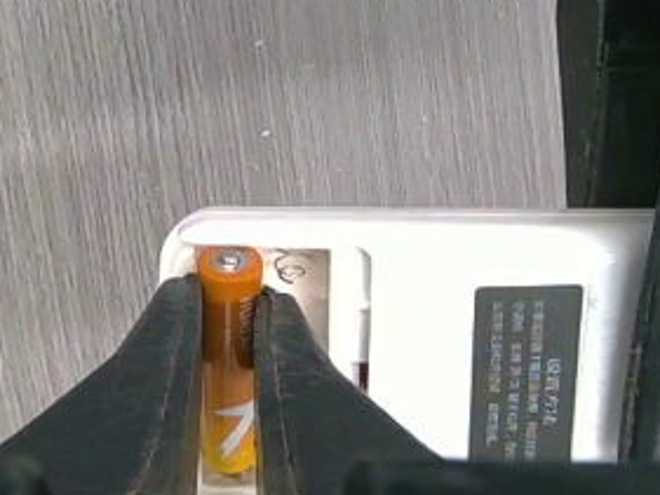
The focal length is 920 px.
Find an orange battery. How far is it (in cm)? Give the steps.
Location: (231, 320)
Opposite edges: (230, 247), (230, 479)
Size in the image = 479 − 247 = 232 px
Actual size ≈ 3.4 cm
Depth = focal length × actual size / size in the image = 920 × 3.4 / 232 = 13.5 cm
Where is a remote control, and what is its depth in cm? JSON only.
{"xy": [475, 308], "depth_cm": 14.6}
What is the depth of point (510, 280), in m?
0.146
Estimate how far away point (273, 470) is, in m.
0.077
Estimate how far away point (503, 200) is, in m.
0.416
